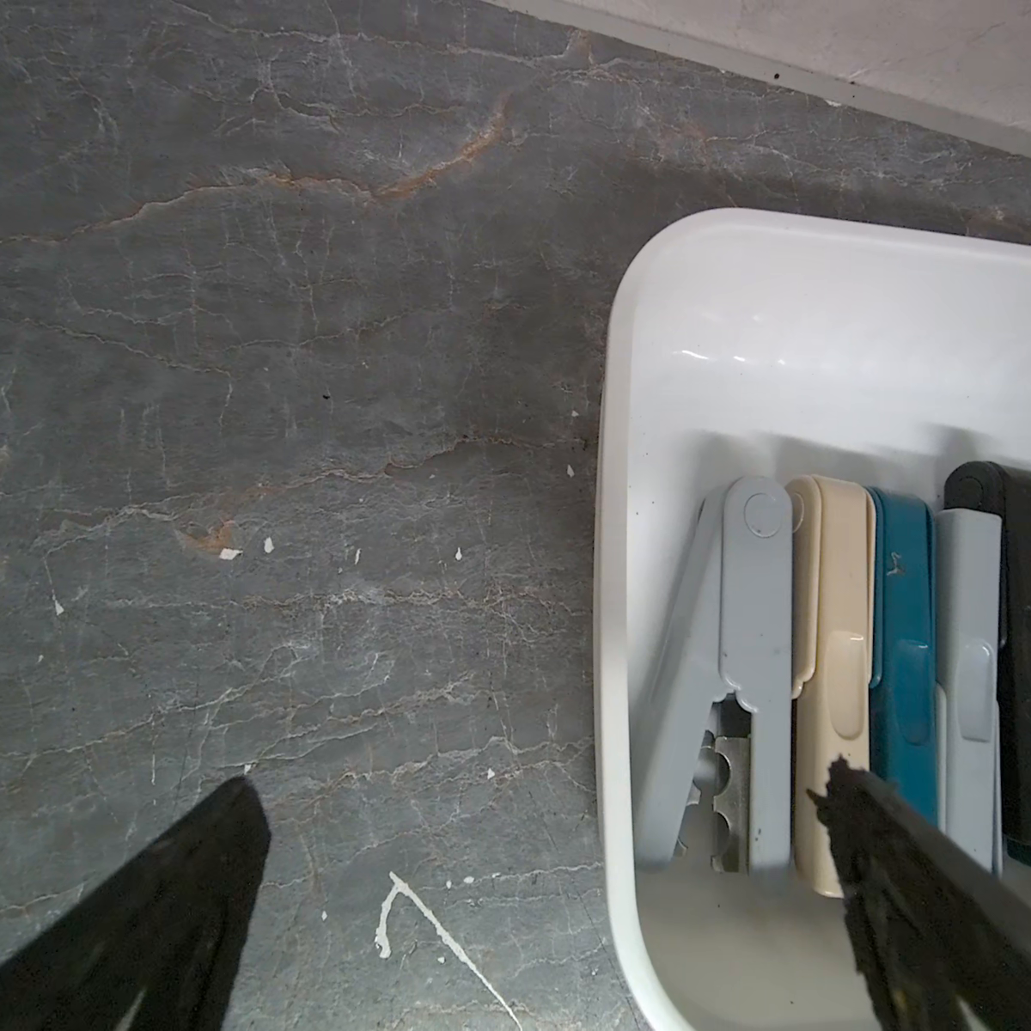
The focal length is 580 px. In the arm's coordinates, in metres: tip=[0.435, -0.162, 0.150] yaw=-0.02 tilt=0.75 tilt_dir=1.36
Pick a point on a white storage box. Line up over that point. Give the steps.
White storage box: pixel (873, 356)
Spot straight below the gripper: (490, 727)
Error right in the image: about 0.173 m
Error up in the image: about 0.150 m
Image right, in the arm's axes = (cos(yaw), sin(yaw)) = (cos(-0.02), sin(-0.02)) = (1.000, -0.020)
Image up, in the arm's axes = (-sin(yaw), cos(yaw)) = (0.020, 1.000)
Move = error right * image right + error up * image up = 0.173 * (1.000, -0.020) + 0.150 * (0.020, 1.000) = (0.176, 0.147) m
New position = tip + move = (0.435, -0.162) + (0.176, 0.147) = (0.611, -0.015) m
Distance to move = sqrt(0.176^2 + 0.147^2) = 0.229 m
Lined up already (within 0.02 m)? 0.229 >= 0.02, so no
